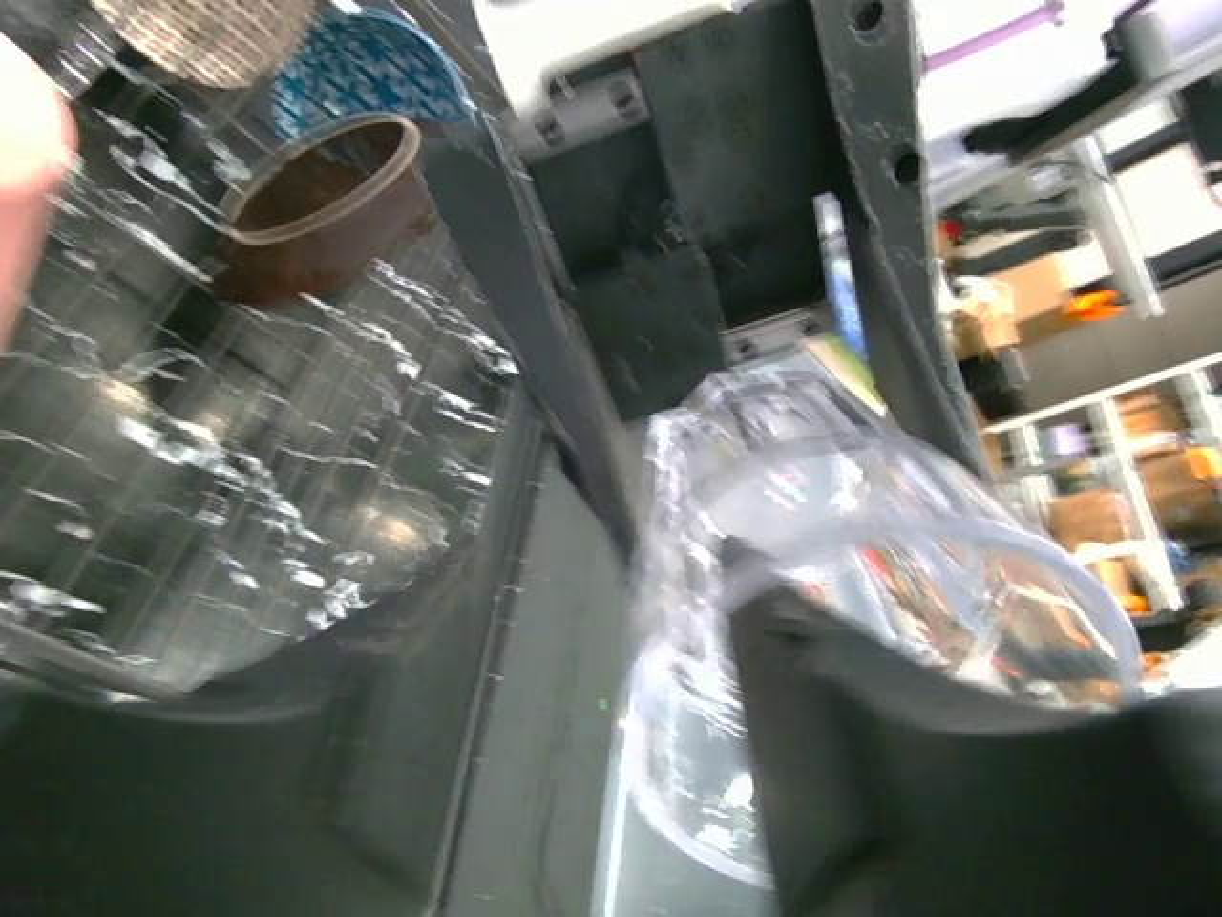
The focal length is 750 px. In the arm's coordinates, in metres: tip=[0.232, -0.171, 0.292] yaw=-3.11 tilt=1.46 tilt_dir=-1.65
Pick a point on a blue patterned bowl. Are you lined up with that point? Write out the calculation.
Blue patterned bowl: at (367, 62)
Going straight down, the gripper lands at: (136, 740)
Offset right in the image ≈ -0.026 m (measured parallel to the ground, though from here the point appears right of the landing spot)
Offset up in the image ≈ 0.344 m
Image right, in the arm's axes = (cos(yaw), sin(yaw)) = (cos(-3.11), sin(-3.11)) = (-1.000, -0.032)
Image up, in the arm's axes = (-sin(yaw), cos(yaw)) = (0.032, -1.000)
Move = offset right · image right + offset up · image up = -0.026 · (-1.000, -0.032) + 0.344 · (0.032, -1.000) = (0.037, -0.343) m
Goal = tip + move = (0.232, -0.171) + (0.037, -0.343) = (0.269, -0.514) m
Distance to move = √(0.037² + (-0.343)²) = 0.345 m
Lined up (within 0.02 m)? 0.345 ≥ 0.02, so no
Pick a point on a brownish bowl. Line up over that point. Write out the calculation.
Brownish bowl: at (316, 228)
Going straight down, the gripper lands at: (136, 740)
Offset right in the image ≈ -0.024 m (measured parallel to the ground, though from here the point appears right of the landing spot)
Offset up in the image ≈ 0.211 m
Image right, in the arm's axes = (cos(yaw), sin(yaw)) = (cos(-3.11), sin(-3.11)) = (-1.000, -0.032)
Image up, in the arm's axes = (-sin(yaw), cos(yaw)) = (0.032, -1.000)
Move = offset right · image right + offset up · image up = -0.024 · (-1.000, -0.032) + 0.211 · (0.032, -1.000) = (0.031, -0.210) m
Goal = tip + move = (0.232, -0.171) + (0.031, -0.210) = (0.263, -0.381) m
Distance to move = √(0.031² + (-0.210)²) = 0.212 m
Lined up before moving (within 0.02 m)? 0.212 ≥ 0.02, so no
